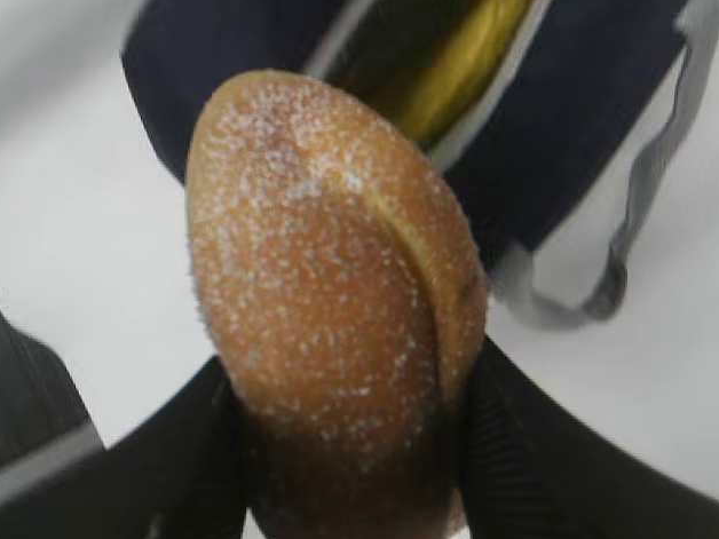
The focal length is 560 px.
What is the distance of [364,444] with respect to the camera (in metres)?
0.09

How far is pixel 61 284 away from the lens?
42.3 centimetres

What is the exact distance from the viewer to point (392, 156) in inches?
3.35

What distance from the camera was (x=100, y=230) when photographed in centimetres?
42.7

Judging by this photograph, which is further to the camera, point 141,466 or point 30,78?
point 30,78

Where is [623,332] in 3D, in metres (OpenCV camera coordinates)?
(0.140, 0.033, 0.302)

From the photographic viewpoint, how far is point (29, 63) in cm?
45.8

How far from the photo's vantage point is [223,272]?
86 mm

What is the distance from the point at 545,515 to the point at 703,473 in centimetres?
27.3

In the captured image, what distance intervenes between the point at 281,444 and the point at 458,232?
43mm

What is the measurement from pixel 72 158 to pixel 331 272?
0.43 m

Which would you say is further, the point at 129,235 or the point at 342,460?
the point at 129,235

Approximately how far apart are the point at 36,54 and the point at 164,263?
215 mm

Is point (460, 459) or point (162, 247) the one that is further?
point (162, 247)

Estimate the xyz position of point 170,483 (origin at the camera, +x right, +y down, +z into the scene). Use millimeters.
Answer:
(-22, 25, 68)

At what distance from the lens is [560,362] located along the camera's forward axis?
0.31 metres

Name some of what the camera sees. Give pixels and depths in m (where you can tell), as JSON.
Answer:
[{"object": "bread", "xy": [325, 269], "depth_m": 0.082}, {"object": "banana", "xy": [461, 63]}]

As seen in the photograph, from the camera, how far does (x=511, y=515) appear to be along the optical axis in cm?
7.2
